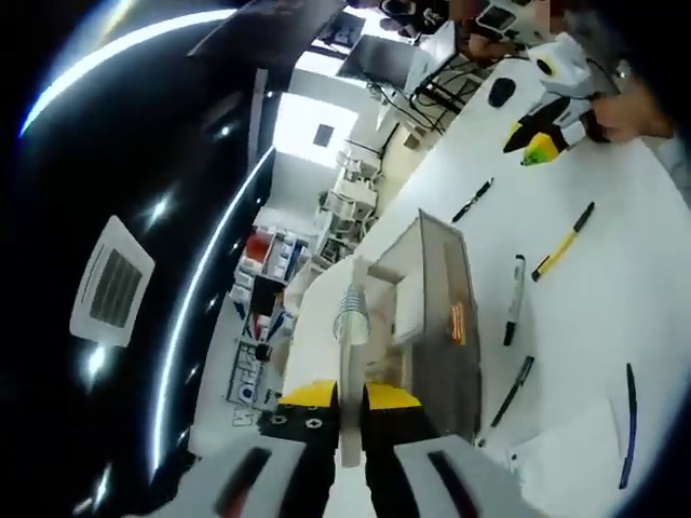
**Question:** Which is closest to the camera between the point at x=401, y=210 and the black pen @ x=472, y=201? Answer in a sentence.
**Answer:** The black pen @ x=472, y=201 is the nearer one.

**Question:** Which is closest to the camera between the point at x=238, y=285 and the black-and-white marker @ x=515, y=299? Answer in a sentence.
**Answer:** The black-and-white marker @ x=515, y=299 is the nearer one.

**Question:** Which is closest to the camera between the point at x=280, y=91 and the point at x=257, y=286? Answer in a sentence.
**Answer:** The point at x=257, y=286 is the nearer one.

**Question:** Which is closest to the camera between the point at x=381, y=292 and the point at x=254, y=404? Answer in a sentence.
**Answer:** The point at x=381, y=292 is the nearer one.

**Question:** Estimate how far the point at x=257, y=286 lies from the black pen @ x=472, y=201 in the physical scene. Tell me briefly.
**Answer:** Estimated: 8.9 feet.

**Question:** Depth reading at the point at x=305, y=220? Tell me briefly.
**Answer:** About 19.0 feet.

